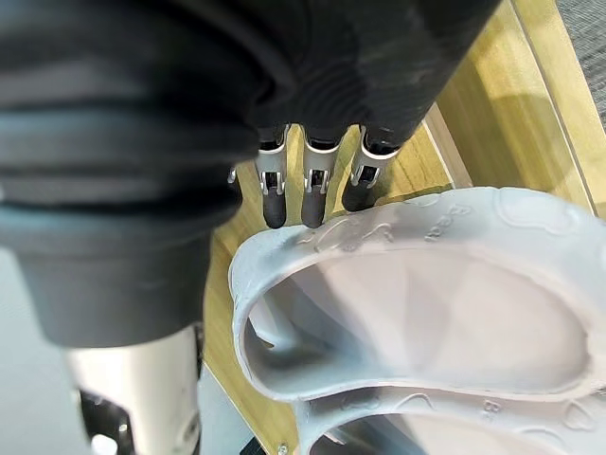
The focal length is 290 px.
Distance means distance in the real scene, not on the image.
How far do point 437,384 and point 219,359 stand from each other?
0.605 feet

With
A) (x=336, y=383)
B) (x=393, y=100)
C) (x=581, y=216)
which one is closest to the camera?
(x=393, y=100)

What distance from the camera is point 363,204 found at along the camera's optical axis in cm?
15.2

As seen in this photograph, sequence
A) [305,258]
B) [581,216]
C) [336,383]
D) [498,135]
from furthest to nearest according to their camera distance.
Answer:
[498,135] → [336,383] → [305,258] → [581,216]

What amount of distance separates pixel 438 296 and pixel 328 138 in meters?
0.087

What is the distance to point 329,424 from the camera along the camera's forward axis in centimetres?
17.0

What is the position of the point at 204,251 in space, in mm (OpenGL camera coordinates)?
(-19, -3, -59)

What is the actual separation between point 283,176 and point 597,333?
0.128 meters

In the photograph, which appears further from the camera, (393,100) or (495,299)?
(495,299)

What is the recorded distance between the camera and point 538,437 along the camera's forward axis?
109mm

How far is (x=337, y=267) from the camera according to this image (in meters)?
0.155

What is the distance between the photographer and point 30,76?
3.5cm

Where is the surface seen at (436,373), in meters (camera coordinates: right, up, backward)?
(0.068, -0.065, -0.138)

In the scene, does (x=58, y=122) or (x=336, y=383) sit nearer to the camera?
(x=58, y=122)

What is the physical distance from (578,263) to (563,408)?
61mm

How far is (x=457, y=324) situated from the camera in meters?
0.130

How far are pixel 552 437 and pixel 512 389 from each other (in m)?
0.024

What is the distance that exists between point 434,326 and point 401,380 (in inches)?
1.35

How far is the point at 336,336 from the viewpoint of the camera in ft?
0.564

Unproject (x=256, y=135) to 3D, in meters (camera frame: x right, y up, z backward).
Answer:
(-0.008, 0.021, -0.058)

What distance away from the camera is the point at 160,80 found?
3.8 cm

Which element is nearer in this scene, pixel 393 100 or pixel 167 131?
pixel 167 131

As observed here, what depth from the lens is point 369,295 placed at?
154mm
